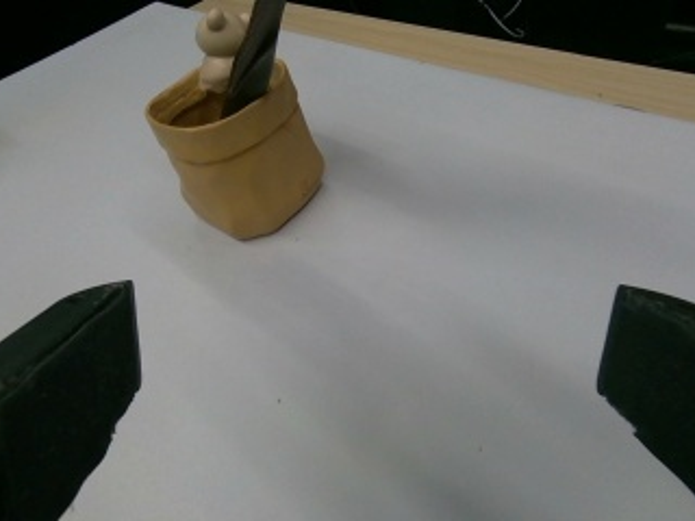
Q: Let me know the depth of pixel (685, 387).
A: 7.3 centimetres
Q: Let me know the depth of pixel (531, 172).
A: 27.8 centimetres
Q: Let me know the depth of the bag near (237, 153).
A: 22.8 centimetres
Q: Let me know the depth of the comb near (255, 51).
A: 19.6 centimetres
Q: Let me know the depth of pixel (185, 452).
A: 19.2 centimetres
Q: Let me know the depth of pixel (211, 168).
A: 23.0 centimetres
